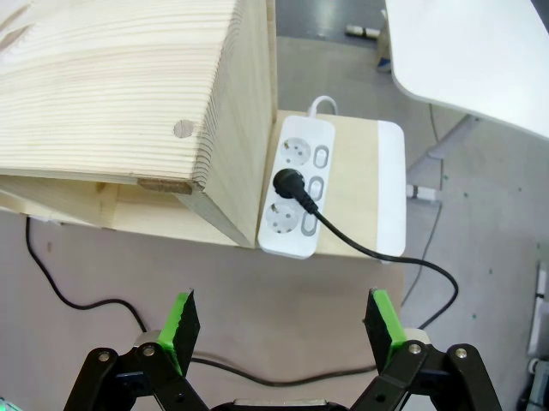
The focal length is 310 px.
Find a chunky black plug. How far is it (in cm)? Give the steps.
Pixel: (288, 181)
Edge pixels: (278, 172), (315, 210)
Size in the image = √((315 - 278)² + (210 - 172)²) = 53 px
Actual size ≈ 6.1 cm
Distance = focal length × actual size / size in the image = 310 × 6.1 / 53 = 35.7 cm
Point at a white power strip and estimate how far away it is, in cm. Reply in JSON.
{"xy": [288, 230], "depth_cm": 35.5}
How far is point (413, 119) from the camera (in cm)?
146.3
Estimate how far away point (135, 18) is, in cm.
12.8
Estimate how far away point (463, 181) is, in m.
1.378
